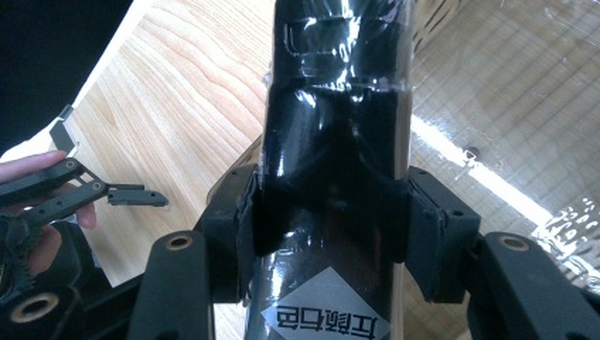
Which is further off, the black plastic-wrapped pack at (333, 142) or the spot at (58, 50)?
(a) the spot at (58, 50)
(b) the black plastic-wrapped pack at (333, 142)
a
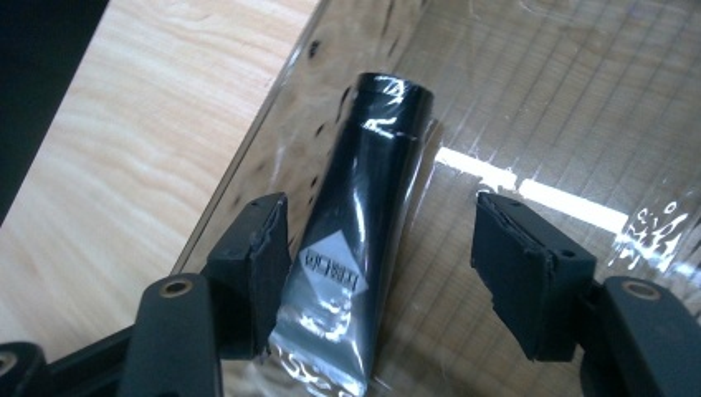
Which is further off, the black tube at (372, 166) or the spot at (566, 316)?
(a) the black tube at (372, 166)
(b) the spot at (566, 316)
a
